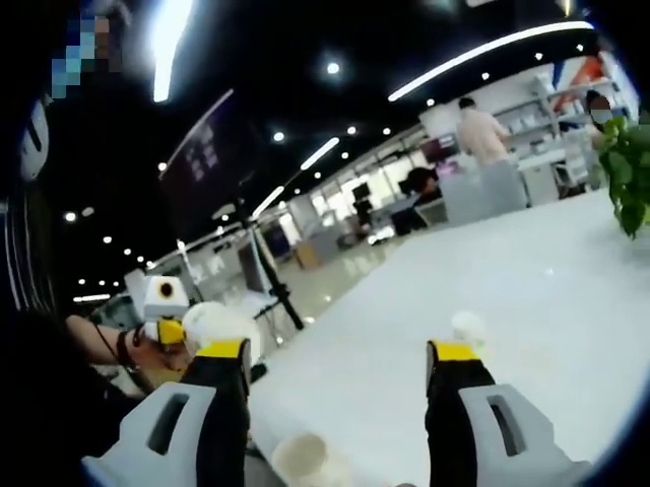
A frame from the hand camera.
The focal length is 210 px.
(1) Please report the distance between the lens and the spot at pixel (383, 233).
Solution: 5.21m
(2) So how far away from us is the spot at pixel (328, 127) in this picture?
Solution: 3.82m
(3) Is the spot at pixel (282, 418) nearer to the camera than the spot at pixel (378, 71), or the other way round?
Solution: the spot at pixel (282, 418)
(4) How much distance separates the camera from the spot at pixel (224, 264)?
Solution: 5.48m
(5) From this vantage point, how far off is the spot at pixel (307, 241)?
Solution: 5.56m
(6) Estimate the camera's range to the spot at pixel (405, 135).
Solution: 4.98m
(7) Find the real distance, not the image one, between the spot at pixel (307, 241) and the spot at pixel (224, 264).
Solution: 2.45m
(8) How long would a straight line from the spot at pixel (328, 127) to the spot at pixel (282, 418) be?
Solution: 4.44m
